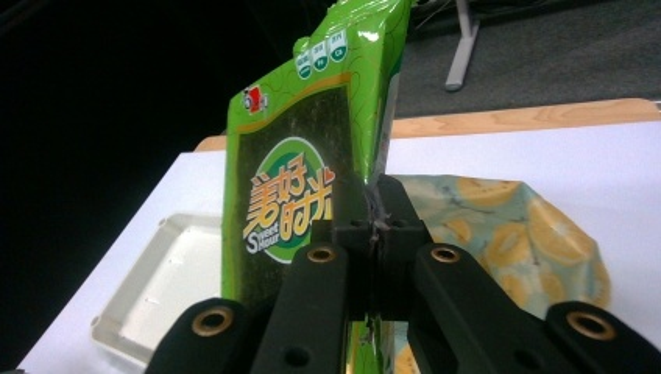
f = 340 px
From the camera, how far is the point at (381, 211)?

8.7 cm

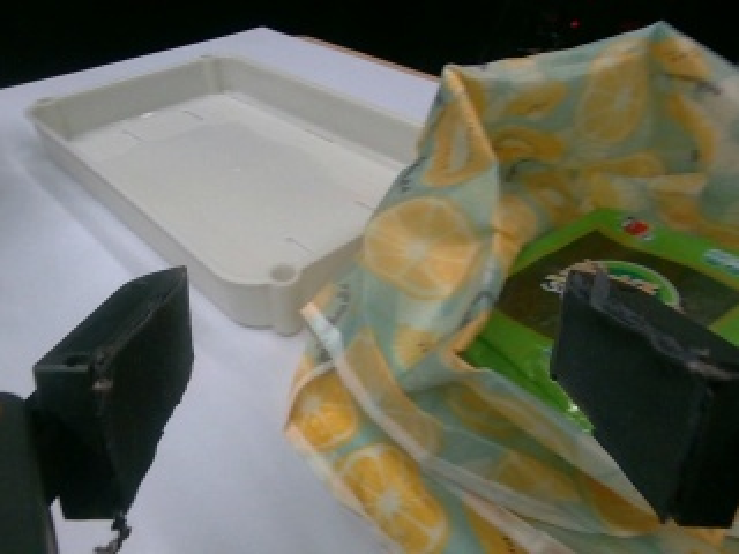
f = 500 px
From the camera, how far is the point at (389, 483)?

20.1 cm

